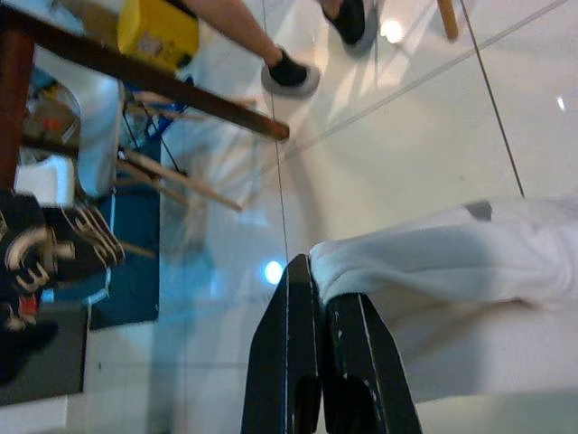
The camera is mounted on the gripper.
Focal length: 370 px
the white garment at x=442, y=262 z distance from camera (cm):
9.7
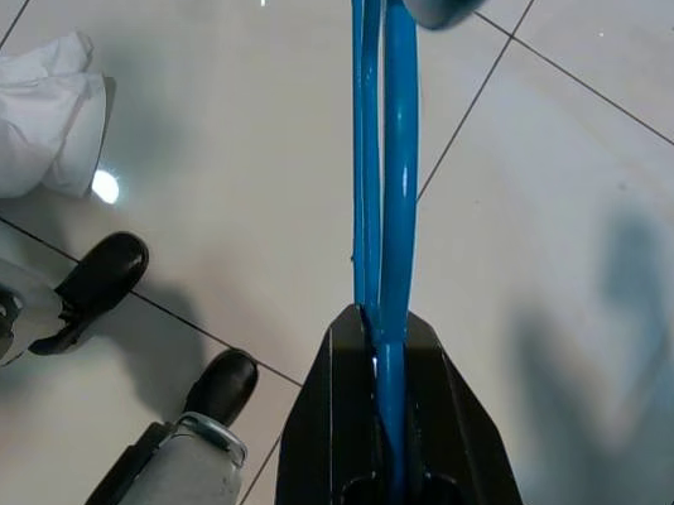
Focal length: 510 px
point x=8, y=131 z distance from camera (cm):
58.1
